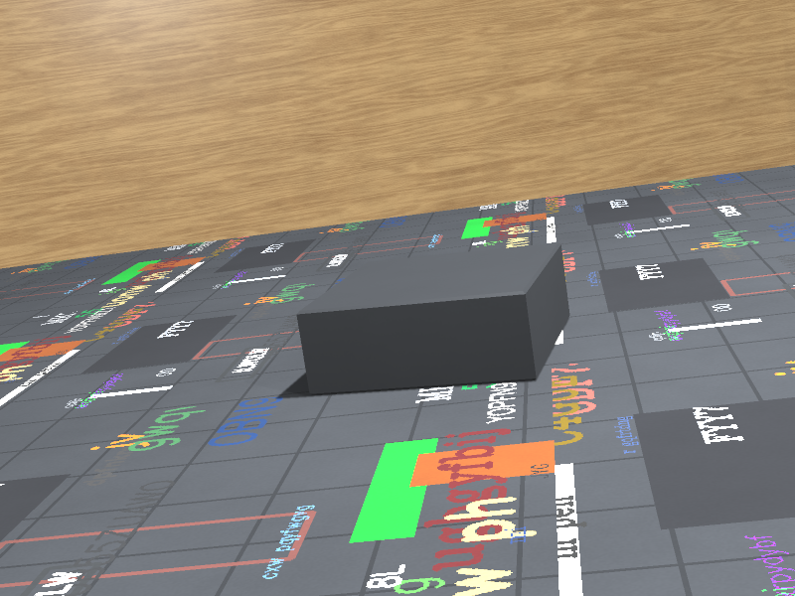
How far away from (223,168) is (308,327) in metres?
2.252

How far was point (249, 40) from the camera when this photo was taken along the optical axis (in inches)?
100.08

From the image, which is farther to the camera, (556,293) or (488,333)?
(556,293)

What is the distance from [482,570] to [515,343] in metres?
0.123

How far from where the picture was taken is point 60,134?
8.146 ft

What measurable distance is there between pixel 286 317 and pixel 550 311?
0.139 metres

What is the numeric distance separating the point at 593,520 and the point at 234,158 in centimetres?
238.0

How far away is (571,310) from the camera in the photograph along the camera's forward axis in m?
0.424

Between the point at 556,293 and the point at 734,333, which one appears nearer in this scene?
the point at 734,333

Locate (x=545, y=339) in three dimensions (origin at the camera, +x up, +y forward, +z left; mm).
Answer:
(-12, 364, -43)

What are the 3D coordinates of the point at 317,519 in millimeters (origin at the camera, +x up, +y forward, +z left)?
(-47, 267, 17)

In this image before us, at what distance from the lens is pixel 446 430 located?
314mm

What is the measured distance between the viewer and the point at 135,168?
252.8 cm

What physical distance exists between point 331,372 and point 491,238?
0.248 metres

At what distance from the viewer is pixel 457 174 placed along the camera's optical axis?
2690 millimetres

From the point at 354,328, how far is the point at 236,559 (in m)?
0.115

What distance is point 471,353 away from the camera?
1.144 ft

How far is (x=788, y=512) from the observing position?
23.5 cm

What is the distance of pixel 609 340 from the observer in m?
0.378

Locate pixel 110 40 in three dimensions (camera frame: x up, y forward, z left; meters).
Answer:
(0.510, 2.478, 0.567)
